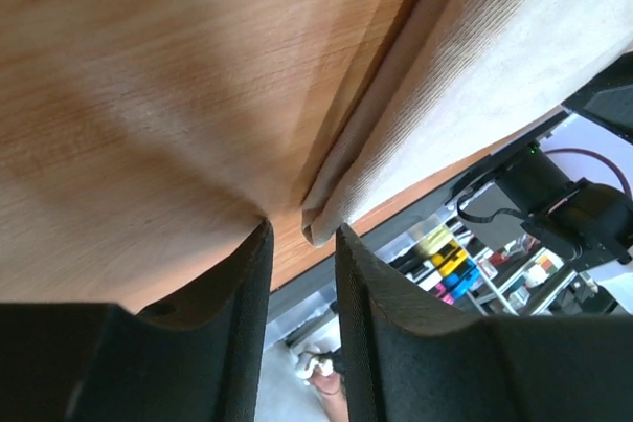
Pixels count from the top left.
The beige cloth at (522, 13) is at a depth of 8.7 cm.
With respect to the gripper tips, the lateral displacement of the beige cloth is 4.8 cm to the right.
